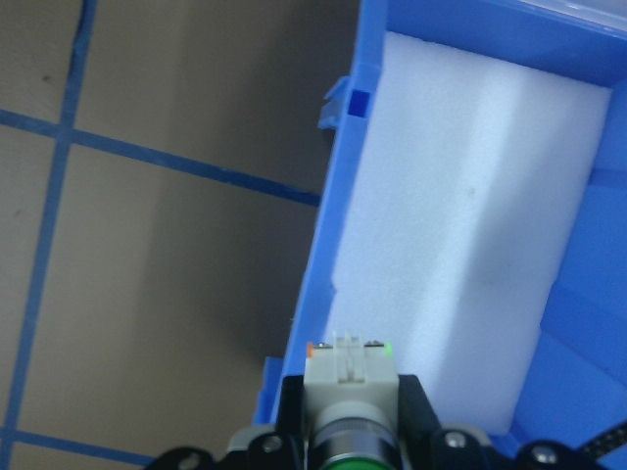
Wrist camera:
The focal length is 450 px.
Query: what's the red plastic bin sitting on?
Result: the bin is blue, and it's on a tan surface with blue lines.
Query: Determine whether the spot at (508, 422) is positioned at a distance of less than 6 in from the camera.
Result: Nope.
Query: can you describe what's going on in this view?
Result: the camera looks down at a plastic bin with a pale, flat sheet lying in the bottom and no loose objects visible on it. the bin sits on a tan surface marked with a grid of lines. part of the gripper shows at the bottom edge of the photo.
